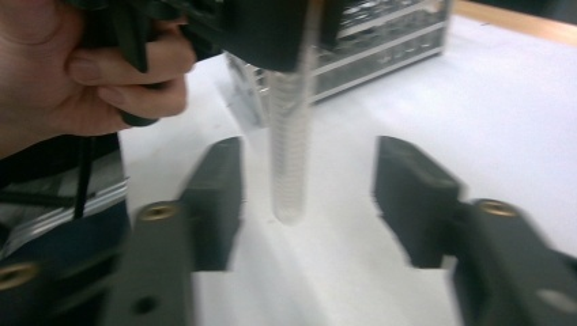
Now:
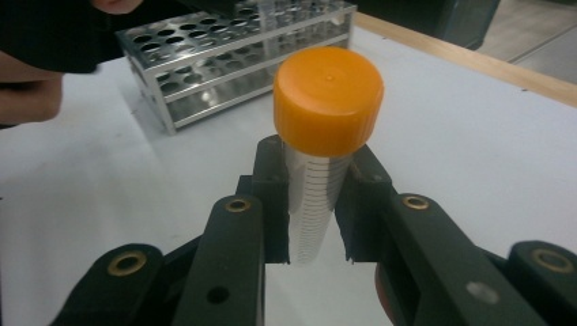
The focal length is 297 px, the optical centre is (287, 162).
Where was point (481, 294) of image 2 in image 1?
on the gripper
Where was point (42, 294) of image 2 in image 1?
hidden
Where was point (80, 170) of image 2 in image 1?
[187, 156]
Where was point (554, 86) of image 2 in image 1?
out of view
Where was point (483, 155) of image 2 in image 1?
out of view
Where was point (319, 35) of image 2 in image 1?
[413, 25]
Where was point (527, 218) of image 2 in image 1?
out of view
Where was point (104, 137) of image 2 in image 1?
[204, 128]
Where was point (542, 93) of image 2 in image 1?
out of view
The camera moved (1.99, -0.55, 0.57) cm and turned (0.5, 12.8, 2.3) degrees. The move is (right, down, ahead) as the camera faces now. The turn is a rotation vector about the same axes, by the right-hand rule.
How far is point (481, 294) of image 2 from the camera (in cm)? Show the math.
In image 1: it moves with the camera, so can't triangulate
Estimated depth ~ 4.3 cm
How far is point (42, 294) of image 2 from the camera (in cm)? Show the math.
In image 1: hidden, so can't triangulate
Estimated depth ~ 18.8 cm
